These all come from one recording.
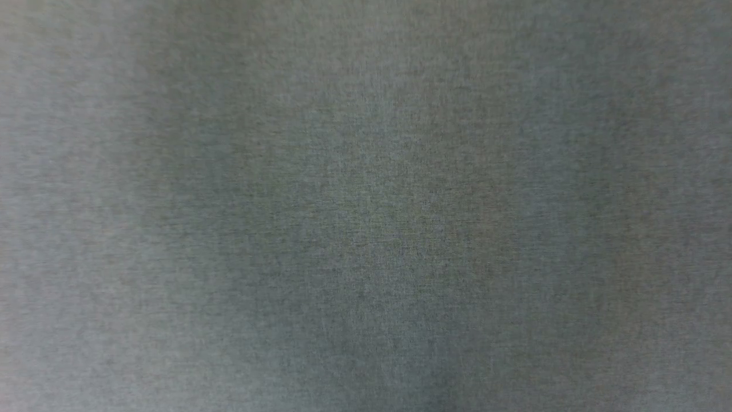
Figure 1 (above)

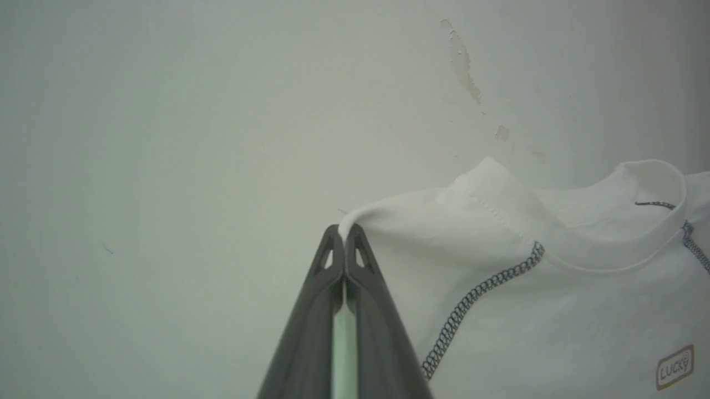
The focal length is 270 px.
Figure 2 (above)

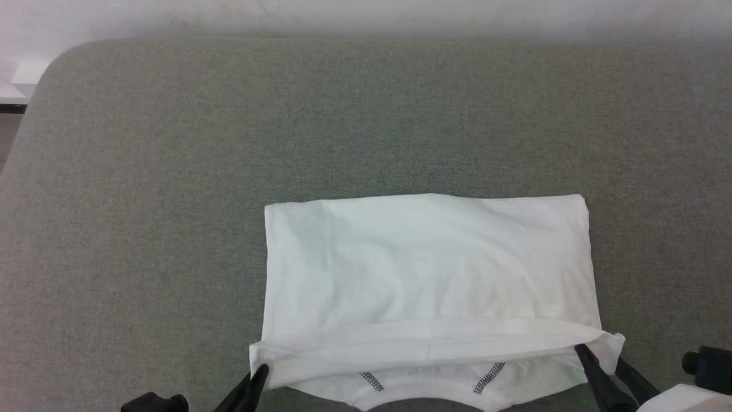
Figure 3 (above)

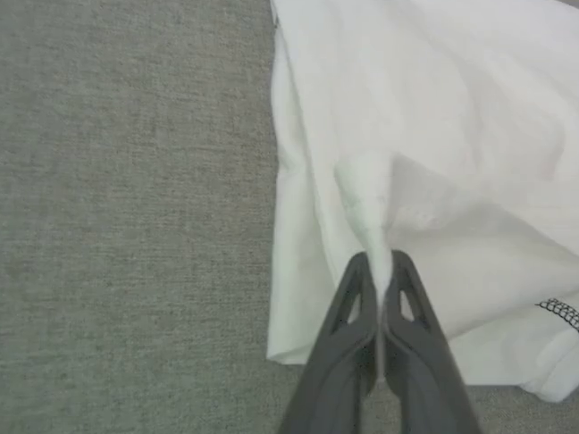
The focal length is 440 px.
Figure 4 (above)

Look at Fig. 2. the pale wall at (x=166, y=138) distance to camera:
210mm
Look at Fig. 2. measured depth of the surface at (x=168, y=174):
208mm
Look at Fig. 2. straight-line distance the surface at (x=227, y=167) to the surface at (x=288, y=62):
106mm
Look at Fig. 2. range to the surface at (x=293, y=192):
225mm
